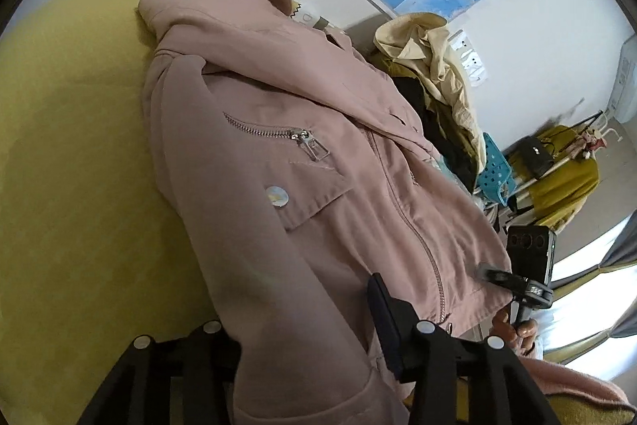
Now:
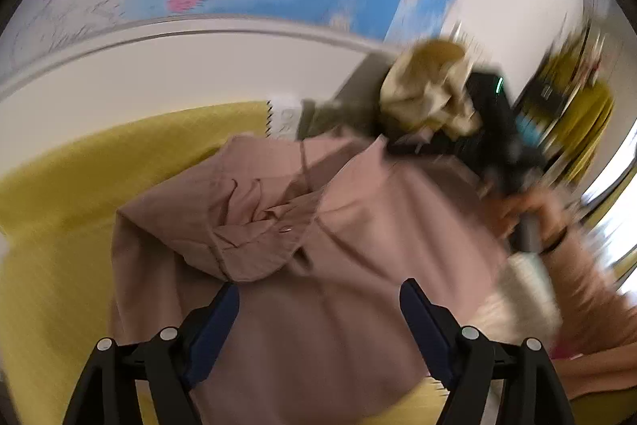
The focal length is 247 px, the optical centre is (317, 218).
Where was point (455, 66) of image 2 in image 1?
[436, 31]
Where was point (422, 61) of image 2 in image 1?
[415, 25]
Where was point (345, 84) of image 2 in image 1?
[355, 23]
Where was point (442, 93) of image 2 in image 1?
[420, 50]
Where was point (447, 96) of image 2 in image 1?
[424, 55]
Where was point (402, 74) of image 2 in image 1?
[396, 27]
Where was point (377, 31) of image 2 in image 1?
[391, 0]
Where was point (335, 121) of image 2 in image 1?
hidden
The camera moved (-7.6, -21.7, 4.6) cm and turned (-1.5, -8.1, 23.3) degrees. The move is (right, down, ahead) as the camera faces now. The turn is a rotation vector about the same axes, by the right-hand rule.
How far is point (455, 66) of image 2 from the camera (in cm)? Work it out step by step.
Match in image 1: (436, 31)
Lens distortion: too large to triangulate
Estimated depth ≈ 23.9 cm
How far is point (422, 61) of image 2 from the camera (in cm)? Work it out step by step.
Match in image 1: (415, 25)
Lens distortion: too large to triangulate
Estimated depth ≈ 26.2 cm
